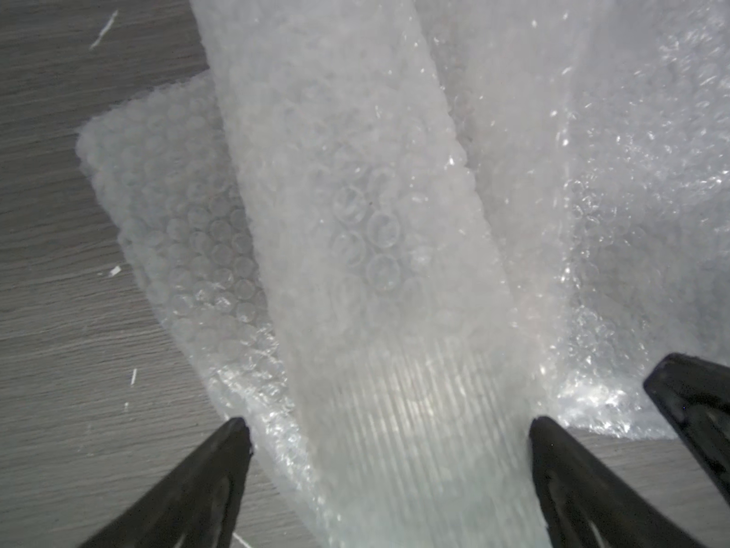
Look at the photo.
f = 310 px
[request] How far into the scene is pixel (628,106), counting from the camera? Roughly is fine. Spell it out.
[reply] thirteen centimetres
[request] Does pixel (665,217) lie farther from the camera than pixel (556,448)? Yes or no?
[reply] yes
[request] how far away is pixel (673,129) from the camera in this shot
Roughly is fine. Spell it out.
[reply] thirteen centimetres
[request] How far is pixel (628,106) located from pixel (665,217)? Roughly is fine. Spell it out.
[reply] six centimetres
[request] Depth comparison between pixel (207,467) and pixel (641,256): which is farther?
[reply] pixel (641,256)
[request] If I'm looking through this camera, how far away is pixel (659,152)? Roughly is fine. Spell it out.
[reply] fourteen centimetres
